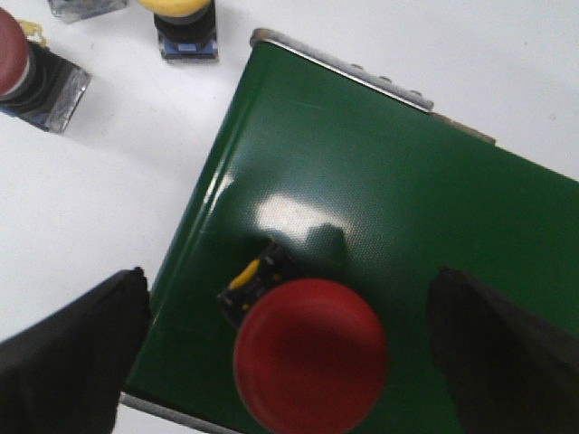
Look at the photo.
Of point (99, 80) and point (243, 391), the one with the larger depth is point (99, 80).
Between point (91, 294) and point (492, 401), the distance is eight centimetres.
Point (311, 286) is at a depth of eleven centimetres.
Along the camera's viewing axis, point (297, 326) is eleven centimetres out.
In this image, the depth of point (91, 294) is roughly nine centimetres.
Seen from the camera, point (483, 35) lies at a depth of twenty-seven centimetres.
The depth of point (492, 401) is eight centimetres.
